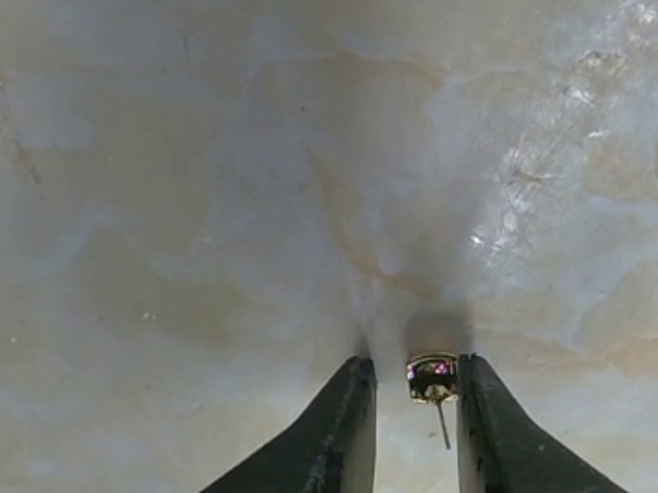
Question: Can you see whether the point at (112,147) or the tiny gold stud at (432,375) is farther from the camera? Reply in plain English.
Answer: It would be the tiny gold stud at (432,375).

Question: Give the depth of the point at (204,99) relative to the camera. Reply in plain English.
Answer: Approximately 12.3 cm.

Question: What is the distance between the camera and the point at (349,154)? Reply in plain English.
Answer: Around 12.7 cm.

Question: Report the depth value at the point at (445,243). Reply in plain English.
Answer: Looks like 13.6 cm.

Question: Please report the distance between the lens and the point at (377,328). Reply in plain English.
Answer: Close to 14.6 cm.

Question: please estimate depth for the point at (82,106)
Reply in plain English.
Answer: The camera is 12.3 cm from the point at (82,106).

